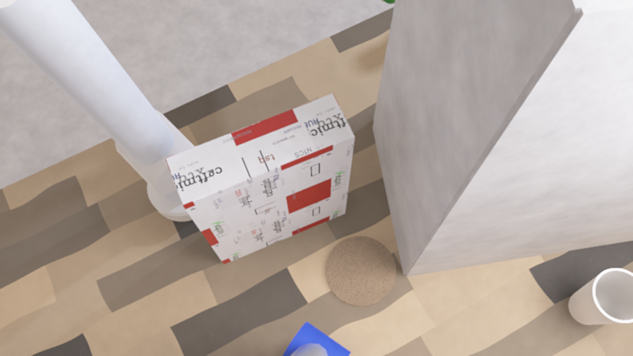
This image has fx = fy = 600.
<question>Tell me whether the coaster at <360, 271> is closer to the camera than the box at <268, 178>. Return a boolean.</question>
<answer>False</answer>
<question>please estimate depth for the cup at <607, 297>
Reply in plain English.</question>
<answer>The distance between the lens and the cup at <607, 297> is 839 mm.</answer>
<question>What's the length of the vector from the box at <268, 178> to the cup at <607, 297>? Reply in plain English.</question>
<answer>The box at <268, 178> and the cup at <607, 297> are 525 mm apart.</answer>
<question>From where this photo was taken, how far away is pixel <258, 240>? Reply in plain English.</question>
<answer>In camera coordinates, pixel <258, 240> has a depth of 850 mm.</answer>
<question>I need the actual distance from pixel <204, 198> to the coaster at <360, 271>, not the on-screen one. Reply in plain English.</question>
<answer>The estimated distance from the coaster at <360, 271> to pixel <204, 198> is 329 mm.</answer>
